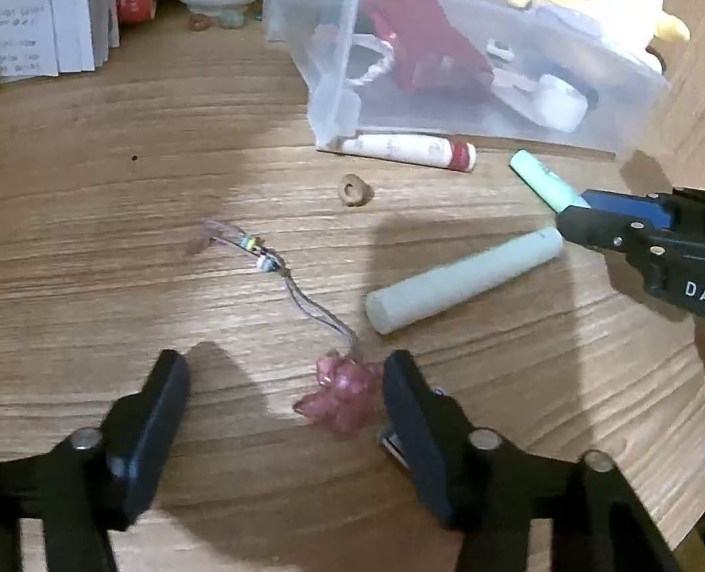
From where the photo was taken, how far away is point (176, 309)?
13.3 cm

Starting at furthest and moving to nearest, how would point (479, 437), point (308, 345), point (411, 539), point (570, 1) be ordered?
point (570, 1), point (308, 345), point (411, 539), point (479, 437)

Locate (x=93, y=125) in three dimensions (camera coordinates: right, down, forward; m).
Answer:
(-0.133, -0.084, 0.171)

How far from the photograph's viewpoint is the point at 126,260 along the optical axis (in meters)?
0.14

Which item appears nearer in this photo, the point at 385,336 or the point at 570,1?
the point at 385,336

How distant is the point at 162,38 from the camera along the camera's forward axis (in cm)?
22.9

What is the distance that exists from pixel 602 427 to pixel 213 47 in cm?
31.2

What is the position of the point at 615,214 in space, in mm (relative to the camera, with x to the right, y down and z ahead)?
(137, -33, 177)

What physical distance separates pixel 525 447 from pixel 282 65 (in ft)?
0.81

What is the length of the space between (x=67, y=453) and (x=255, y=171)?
14.5 cm

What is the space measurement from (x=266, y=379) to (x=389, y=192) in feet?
0.35

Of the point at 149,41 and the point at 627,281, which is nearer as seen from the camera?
the point at 627,281

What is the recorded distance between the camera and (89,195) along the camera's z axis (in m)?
0.15

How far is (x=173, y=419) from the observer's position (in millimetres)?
91

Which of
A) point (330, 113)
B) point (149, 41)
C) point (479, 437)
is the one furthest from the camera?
point (149, 41)

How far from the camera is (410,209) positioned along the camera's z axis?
186mm

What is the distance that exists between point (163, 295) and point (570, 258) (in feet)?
0.64

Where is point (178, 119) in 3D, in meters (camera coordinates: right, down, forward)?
(-0.088, -0.086, 0.185)

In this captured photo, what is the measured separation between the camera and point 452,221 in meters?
0.19

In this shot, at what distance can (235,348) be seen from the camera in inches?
5.19

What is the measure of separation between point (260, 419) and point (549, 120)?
8.76 inches

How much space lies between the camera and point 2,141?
15.1 cm

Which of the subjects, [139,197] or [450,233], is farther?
[450,233]
